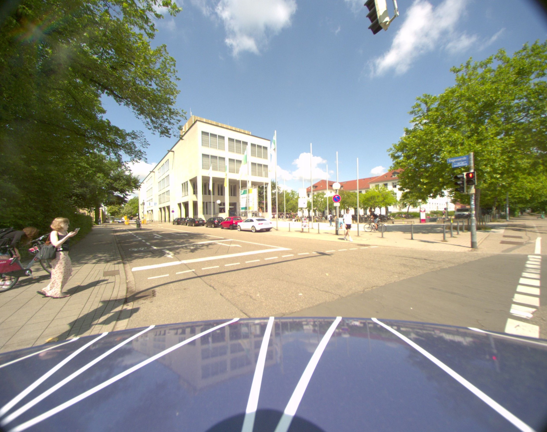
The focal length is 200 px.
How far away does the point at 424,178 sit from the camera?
44.8ft

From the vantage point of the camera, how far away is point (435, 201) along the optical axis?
6206 centimetres

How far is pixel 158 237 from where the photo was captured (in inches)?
642

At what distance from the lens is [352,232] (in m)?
16.1

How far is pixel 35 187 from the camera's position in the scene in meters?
8.11

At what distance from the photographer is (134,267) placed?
23.3 ft

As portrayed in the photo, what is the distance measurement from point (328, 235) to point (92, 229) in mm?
30368

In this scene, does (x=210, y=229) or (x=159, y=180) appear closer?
(x=210, y=229)

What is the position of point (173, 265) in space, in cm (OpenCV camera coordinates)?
(-361, 177, 709)

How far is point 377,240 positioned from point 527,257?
5.28 m

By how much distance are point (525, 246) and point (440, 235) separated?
3604 millimetres

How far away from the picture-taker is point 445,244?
9.40 m

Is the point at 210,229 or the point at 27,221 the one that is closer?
the point at 27,221

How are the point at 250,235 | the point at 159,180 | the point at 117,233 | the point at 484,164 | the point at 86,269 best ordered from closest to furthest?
the point at 86,269 < the point at 484,164 < the point at 250,235 < the point at 117,233 < the point at 159,180

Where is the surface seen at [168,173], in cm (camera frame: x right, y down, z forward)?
(-2844, -1154, 5383)

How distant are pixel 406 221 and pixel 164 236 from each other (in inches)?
1160

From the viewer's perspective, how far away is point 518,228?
546 inches

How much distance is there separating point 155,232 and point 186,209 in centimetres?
3272

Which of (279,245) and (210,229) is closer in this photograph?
(279,245)

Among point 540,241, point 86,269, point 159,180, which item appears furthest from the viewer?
point 159,180

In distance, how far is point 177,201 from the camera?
47.6 m

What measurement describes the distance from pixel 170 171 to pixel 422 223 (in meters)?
55.4

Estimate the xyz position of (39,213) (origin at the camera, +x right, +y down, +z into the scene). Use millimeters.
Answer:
(-10334, -88, 8688)
